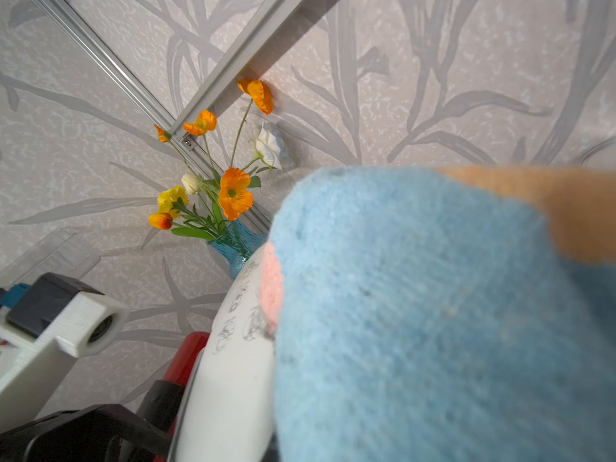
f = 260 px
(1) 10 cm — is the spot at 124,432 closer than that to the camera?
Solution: Nope.
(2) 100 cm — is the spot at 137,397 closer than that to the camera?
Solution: Yep.
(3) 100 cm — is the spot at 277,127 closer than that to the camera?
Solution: Yep.
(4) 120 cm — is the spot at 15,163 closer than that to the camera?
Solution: Yep.
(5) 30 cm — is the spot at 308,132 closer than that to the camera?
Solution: Nope.
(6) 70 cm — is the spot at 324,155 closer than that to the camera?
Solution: Yep.
